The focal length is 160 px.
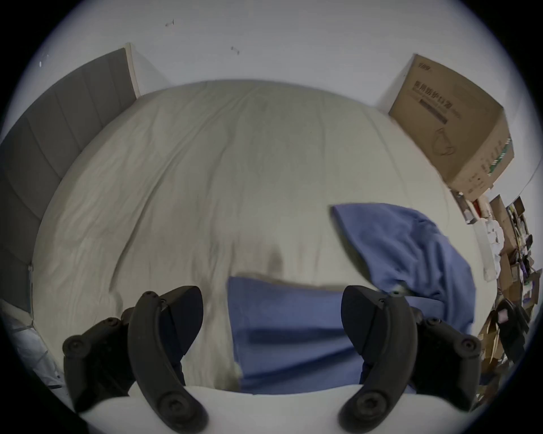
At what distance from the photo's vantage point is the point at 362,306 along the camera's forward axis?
0.235ft

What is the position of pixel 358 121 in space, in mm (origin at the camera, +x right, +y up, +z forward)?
(308, 341, 452)

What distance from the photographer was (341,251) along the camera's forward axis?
0.641ft

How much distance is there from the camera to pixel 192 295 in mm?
86

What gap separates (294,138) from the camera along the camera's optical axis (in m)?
0.318

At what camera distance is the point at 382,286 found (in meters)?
0.172

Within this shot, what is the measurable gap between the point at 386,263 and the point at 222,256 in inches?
8.98

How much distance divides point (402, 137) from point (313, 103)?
0.428m

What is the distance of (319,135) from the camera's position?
1.115 ft

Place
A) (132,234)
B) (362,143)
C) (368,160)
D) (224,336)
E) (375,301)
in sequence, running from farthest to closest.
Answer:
(362,143) > (368,160) > (132,234) > (224,336) > (375,301)

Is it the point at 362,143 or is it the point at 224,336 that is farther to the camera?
the point at 362,143

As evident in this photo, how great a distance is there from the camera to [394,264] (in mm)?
191

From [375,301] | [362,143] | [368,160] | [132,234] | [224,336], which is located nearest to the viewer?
[375,301]

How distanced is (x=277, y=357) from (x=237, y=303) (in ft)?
0.240

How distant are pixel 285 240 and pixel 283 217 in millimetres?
33

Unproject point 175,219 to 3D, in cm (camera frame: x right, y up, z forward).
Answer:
(-12.9, -0.3, 19.1)

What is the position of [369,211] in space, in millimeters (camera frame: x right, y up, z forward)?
(159, 10, 232)

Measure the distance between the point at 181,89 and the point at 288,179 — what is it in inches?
28.82

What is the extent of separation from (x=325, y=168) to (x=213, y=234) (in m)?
0.222

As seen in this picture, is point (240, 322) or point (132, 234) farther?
point (132, 234)

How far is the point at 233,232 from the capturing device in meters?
0.193

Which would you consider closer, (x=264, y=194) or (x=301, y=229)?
(x=301, y=229)

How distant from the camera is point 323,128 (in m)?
0.366
